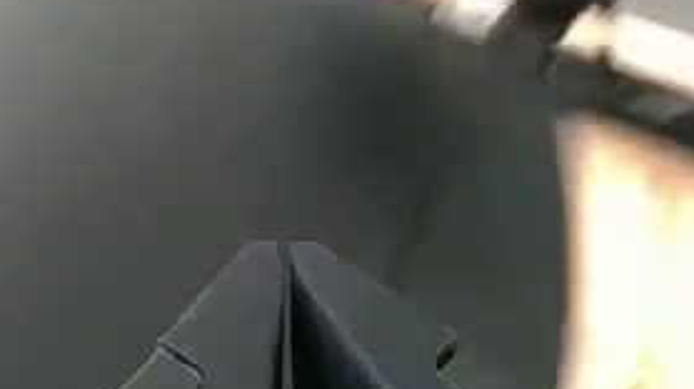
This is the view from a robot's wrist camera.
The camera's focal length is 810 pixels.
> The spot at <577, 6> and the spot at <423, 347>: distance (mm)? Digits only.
660
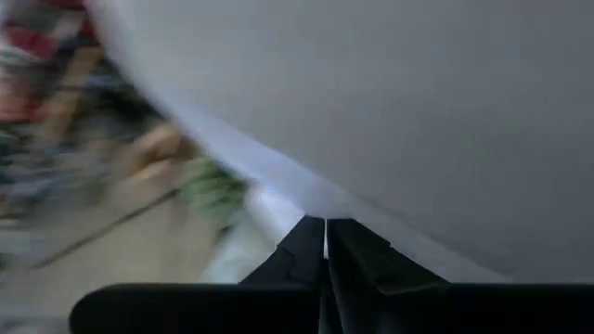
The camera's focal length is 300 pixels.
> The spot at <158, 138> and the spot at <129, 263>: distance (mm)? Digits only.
1064
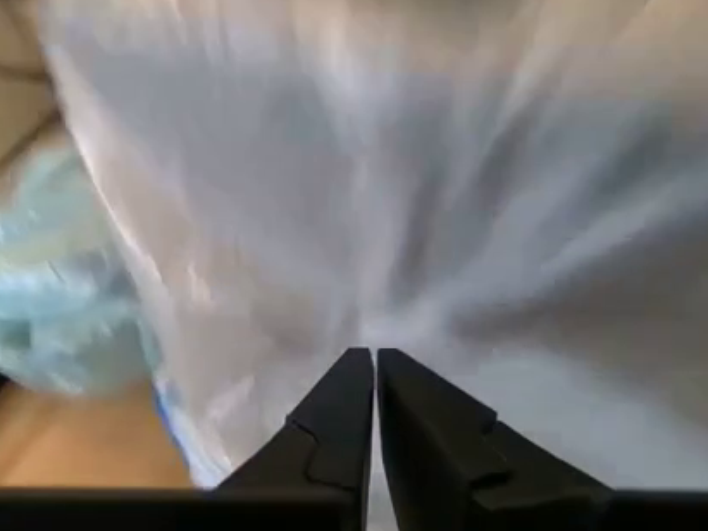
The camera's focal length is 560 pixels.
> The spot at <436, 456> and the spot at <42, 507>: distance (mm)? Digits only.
44
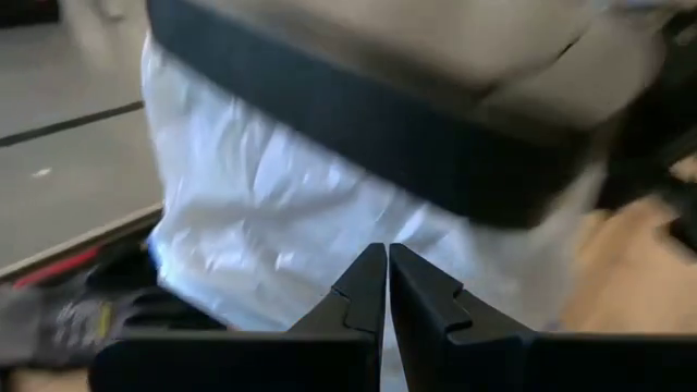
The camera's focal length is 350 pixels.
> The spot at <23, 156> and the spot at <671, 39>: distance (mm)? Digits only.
2033
